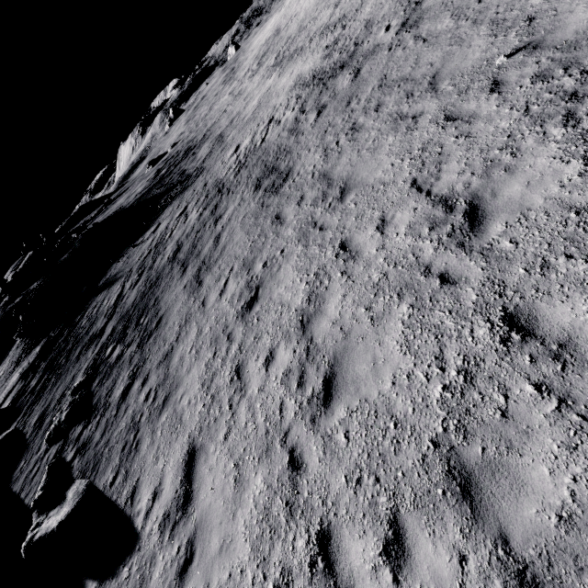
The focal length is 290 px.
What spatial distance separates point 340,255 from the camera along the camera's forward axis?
7270 millimetres

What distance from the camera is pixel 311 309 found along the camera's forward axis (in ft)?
22.6

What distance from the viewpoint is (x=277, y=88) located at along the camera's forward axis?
73.5 feet

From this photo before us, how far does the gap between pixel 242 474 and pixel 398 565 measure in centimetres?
315

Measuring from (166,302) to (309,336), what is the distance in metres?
8.53

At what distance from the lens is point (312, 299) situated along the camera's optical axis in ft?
23.2

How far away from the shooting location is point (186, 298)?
1181 centimetres

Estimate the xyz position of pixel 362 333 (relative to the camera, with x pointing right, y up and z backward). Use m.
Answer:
(1.31, -0.75, -5.64)

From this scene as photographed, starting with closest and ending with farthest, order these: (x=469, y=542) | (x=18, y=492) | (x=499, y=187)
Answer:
(x=469, y=542) < (x=499, y=187) < (x=18, y=492)

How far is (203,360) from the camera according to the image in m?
8.70

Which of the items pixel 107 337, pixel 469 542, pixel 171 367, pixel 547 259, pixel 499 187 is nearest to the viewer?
pixel 469 542

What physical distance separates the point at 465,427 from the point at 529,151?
5.07 meters

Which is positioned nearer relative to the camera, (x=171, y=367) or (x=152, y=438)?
(x=152, y=438)

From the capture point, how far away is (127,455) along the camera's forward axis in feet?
28.0

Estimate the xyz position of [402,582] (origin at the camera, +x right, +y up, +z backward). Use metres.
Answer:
(1.27, -3.37, -3.43)

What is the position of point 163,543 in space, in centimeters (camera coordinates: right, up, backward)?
(-270, -515, -607)

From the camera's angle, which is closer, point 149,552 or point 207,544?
point 207,544

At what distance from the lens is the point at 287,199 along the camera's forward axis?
1090cm

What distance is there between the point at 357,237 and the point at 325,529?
226 inches

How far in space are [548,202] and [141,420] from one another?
11139 millimetres

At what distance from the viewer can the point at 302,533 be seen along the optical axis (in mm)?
4426

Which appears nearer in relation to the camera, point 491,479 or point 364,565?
point 491,479

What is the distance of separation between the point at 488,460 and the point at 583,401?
123 cm
